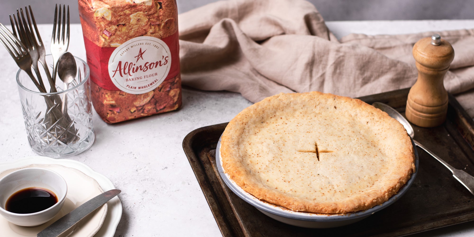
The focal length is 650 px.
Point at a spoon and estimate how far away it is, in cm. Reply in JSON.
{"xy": [66, 74], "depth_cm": 90.4}
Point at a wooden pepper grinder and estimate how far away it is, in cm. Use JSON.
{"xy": [430, 82], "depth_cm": 92.2}
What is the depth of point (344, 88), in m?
1.036
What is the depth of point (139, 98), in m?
0.937
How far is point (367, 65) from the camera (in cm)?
104.2
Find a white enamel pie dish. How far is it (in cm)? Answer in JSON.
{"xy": [308, 216], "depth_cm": 72.3}
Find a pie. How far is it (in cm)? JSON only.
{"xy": [316, 152], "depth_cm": 81.4}
